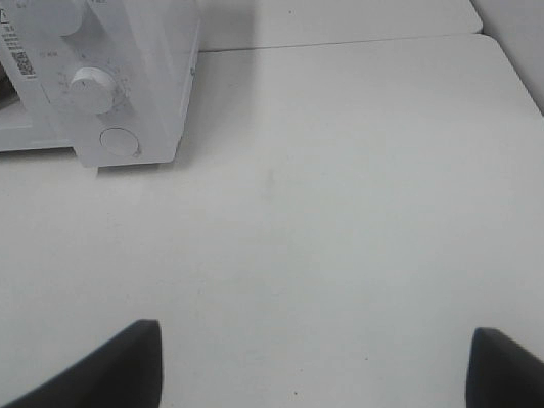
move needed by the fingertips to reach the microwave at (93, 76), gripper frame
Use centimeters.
left by 18.4 cm / up by 3.6 cm / forward by 35.3 cm

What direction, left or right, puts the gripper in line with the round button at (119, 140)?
left

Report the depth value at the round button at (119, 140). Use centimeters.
49.5 cm

